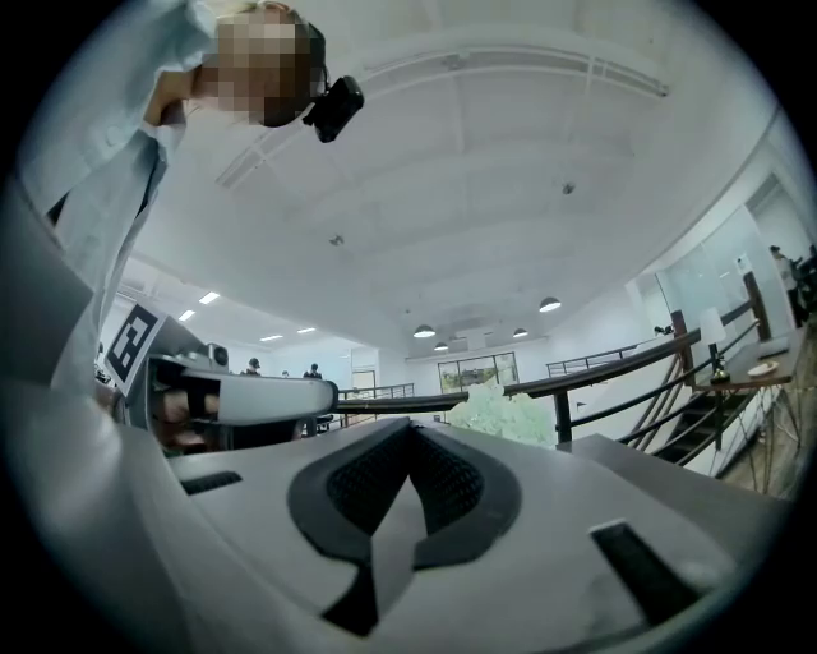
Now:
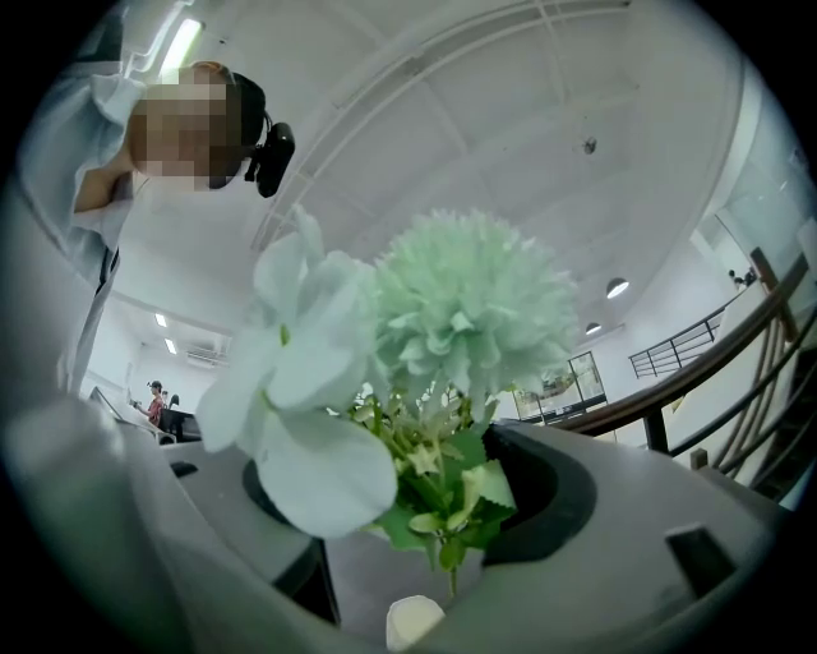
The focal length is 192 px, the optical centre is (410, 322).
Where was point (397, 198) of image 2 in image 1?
[382, 172]
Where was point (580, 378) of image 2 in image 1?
[500, 373]
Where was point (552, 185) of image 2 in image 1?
[521, 206]
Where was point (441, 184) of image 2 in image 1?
[427, 173]
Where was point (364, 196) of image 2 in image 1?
[351, 159]
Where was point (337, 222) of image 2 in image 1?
[315, 177]
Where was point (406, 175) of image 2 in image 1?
[399, 154]
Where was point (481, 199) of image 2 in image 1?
[458, 198]
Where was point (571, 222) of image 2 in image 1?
[526, 241]
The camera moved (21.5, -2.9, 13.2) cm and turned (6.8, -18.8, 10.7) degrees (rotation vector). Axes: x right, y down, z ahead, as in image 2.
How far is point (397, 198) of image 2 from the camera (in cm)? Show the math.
In image 1: (382, 172)
Lens distortion: too large to triangulate
Depth ≈ 226.9 cm
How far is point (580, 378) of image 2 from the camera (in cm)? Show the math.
In image 1: (500, 373)
Lens distortion: too large to triangulate
Depth ≈ 538.3 cm
